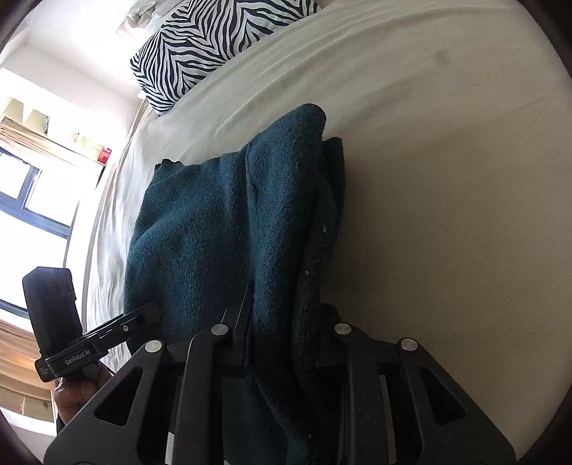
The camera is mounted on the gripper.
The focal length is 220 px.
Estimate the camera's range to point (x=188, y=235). Around 7.5 inches.
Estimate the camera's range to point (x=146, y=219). Around 9.6 inches.
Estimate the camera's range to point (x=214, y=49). Around 17.0 inches.
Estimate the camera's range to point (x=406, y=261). Around 4.9 inches.
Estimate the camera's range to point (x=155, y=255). Around 7.9 inches.
